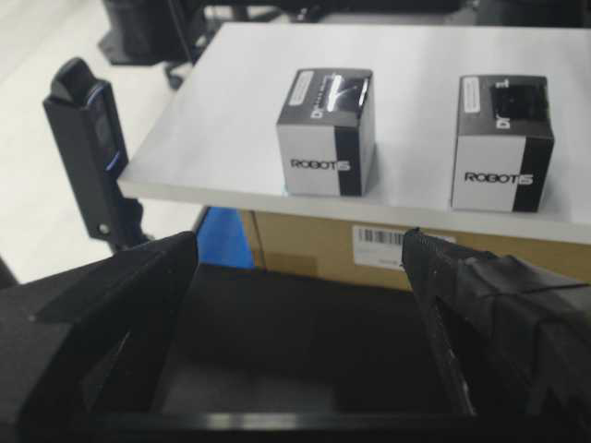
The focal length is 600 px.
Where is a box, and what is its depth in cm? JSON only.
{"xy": [327, 120], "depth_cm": 33.8}
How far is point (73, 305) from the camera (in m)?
0.095
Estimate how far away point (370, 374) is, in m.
0.404
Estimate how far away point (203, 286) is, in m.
0.478
